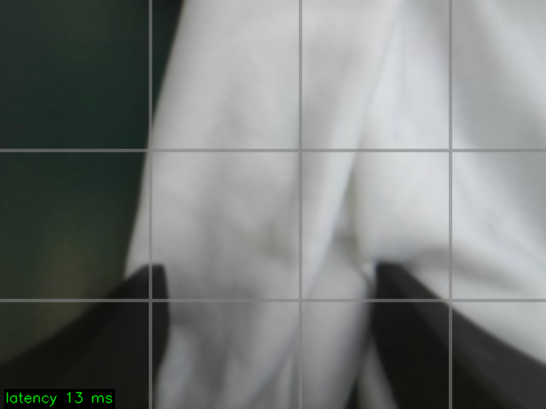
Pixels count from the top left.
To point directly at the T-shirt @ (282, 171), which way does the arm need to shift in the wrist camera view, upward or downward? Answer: Up
